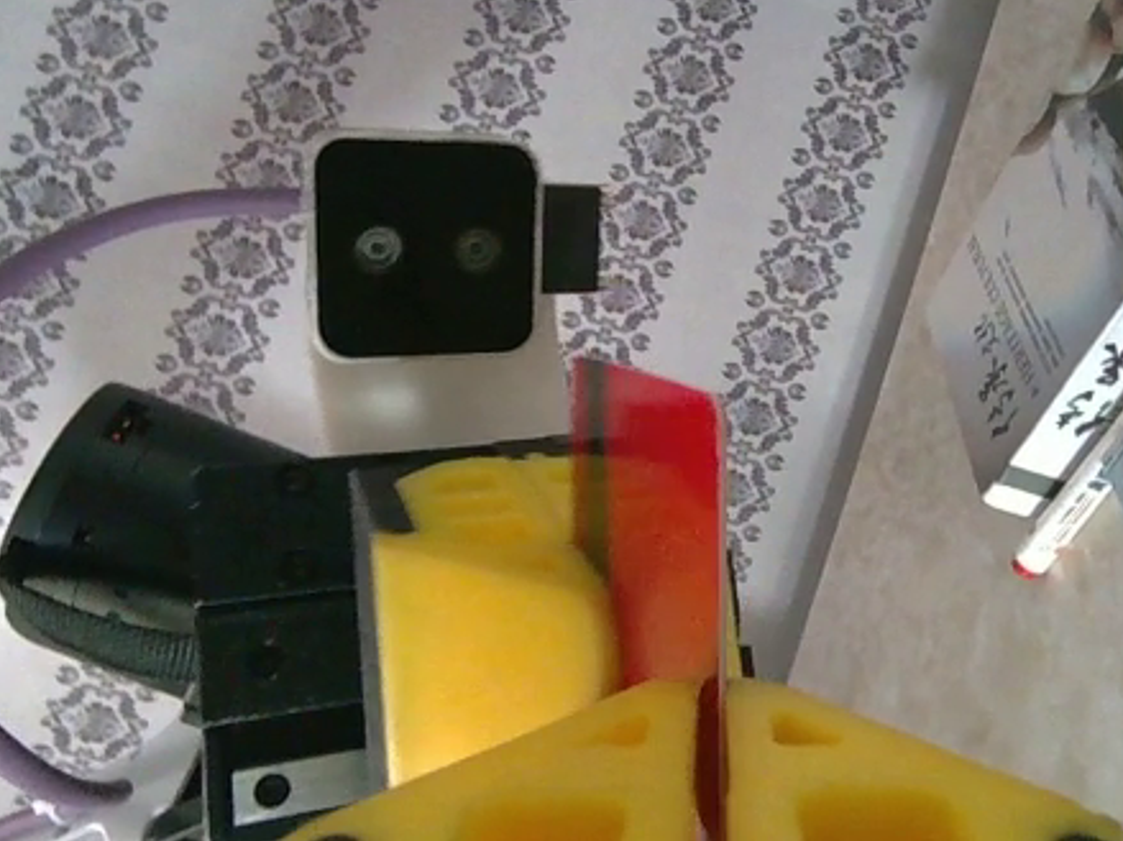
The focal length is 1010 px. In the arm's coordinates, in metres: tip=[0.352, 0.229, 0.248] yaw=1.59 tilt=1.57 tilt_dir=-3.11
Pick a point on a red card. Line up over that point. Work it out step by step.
Red card: at (658, 522)
Spot straight below the gripper: right of the picture
Offset right in the picture ≈ 0.009 m, ignoring height (the point only appears left of the landing spot because of the viewpoint)
Offset up in the picture ≈ 0.016 m
Picture right, in the arm's axes = (cos(yaw), sin(yaw)) = (cos(1.59), sin(1.59)) = (-0.019, 1.000)
Picture up, in the arm's axes = (-sin(yaw), cos(yaw)) = (-1.000, -0.019)
Move = offset right × picture right + offset up × picture up = 0.009 × (-0.019, 1.000) + 0.016 × (-1.000, -0.019) = (-0.016, 0.009) m
Goal = tip + move = (0.352, 0.229) + (-0.016, 0.009) = (0.336, 0.238) m
Length of the move = √((-0.016)² + 0.009²) = 0.018 m
Already lined up (within 0.02 m)? 0.018 < 0.02, so yes
